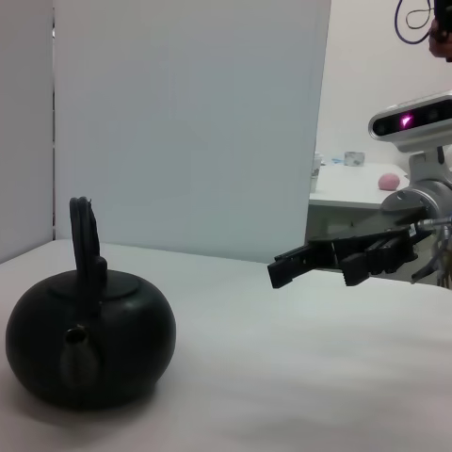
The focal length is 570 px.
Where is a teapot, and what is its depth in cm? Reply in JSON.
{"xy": [89, 344], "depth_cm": 36.9}
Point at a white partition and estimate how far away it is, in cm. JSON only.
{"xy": [193, 123], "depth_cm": 84.9}
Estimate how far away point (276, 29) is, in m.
0.792
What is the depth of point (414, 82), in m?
2.551
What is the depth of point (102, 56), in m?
0.855
